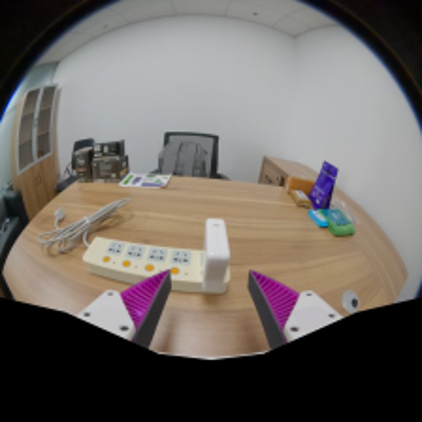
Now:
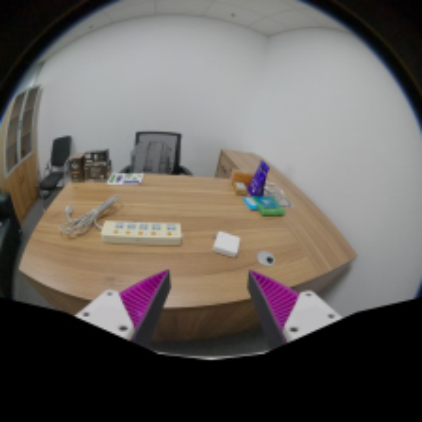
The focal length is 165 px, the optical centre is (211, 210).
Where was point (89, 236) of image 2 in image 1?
[72, 257]
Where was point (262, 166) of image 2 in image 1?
[327, 169]
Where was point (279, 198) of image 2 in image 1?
[344, 212]
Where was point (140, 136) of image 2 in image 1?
[170, 137]
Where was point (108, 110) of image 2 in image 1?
[134, 111]
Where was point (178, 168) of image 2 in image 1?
[215, 175]
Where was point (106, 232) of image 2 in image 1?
[90, 258]
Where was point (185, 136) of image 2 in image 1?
[222, 140]
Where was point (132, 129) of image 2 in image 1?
[162, 132]
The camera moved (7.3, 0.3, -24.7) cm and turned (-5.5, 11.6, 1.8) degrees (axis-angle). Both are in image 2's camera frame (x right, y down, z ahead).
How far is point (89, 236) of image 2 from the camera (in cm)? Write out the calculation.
Match in image 1: (72, 257)
Lens distortion: too large to triangulate
Estimated depth ≈ 43.7 cm
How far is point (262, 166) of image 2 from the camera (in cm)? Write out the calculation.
Match in image 1: (327, 169)
Lens distortion: too large to triangulate
Estimated depth ≈ 83.0 cm
